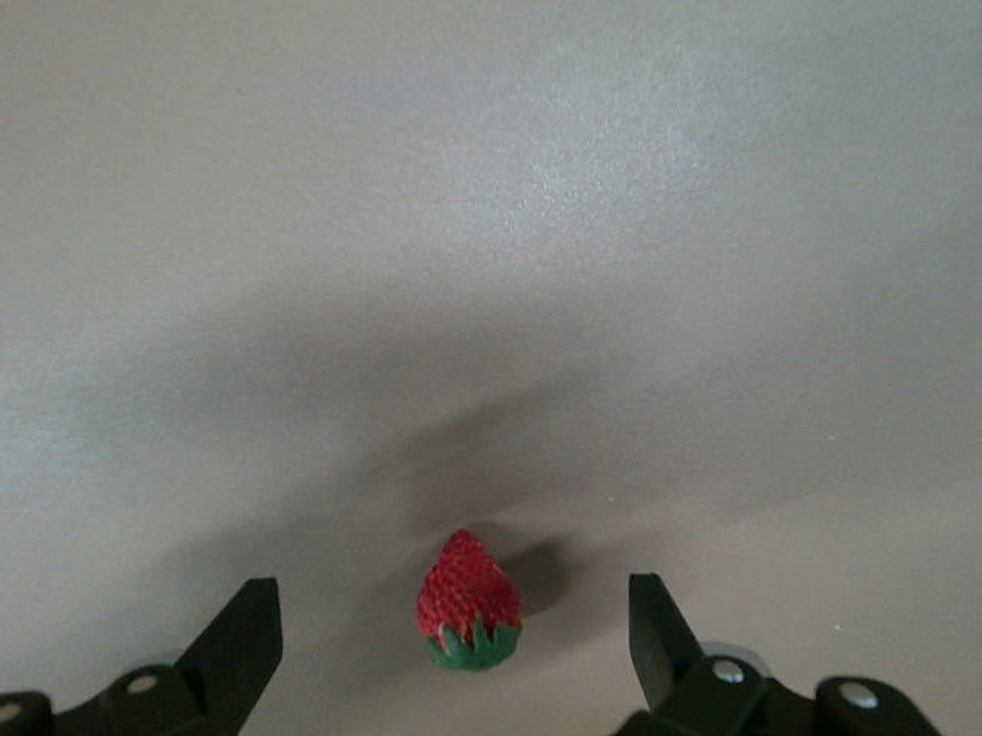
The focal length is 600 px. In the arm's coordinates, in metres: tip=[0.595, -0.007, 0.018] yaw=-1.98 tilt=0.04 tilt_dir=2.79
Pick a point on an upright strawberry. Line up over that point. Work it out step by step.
Upright strawberry: at (467, 600)
Going straight down, the gripper lands at: (459, 547)
Error right in the image: about 0.003 m
Error up in the image: about -0.012 m
Image right, in the arm's axes = (cos(yaw), sin(yaw)) = (cos(-1.98), sin(-1.98)) = (-0.398, -0.917)
Image up, in the arm's axes = (-sin(yaw), cos(yaw)) = (0.917, -0.398)
Move = error right * image right + error up * image up = 0.003 * (-0.398, -0.917) + (-0.012) * (0.917, -0.398) = (-0.012, 0.002) m
New position = tip + move = (0.595, -0.007) + (-0.012, 0.002) = (0.583, -0.005) m
Distance to move = sqrt((-0.012)^2 + 0.002^2) = 0.012 m
Already lined up (within 0.02 m)? 0.012 < 0.02, so yes
